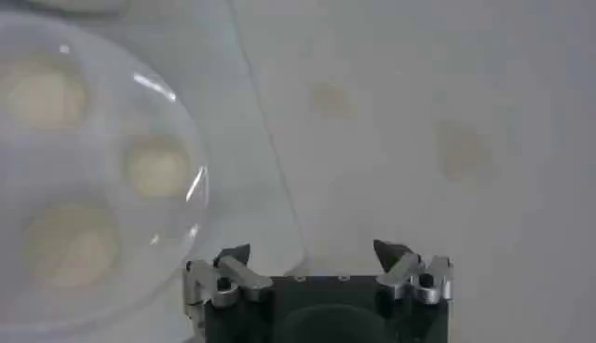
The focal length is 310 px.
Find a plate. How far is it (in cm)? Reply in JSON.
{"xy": [62, 166], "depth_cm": 31.8}
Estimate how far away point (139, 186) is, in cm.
37.3
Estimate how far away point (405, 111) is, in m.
0.479
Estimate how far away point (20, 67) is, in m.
0.306
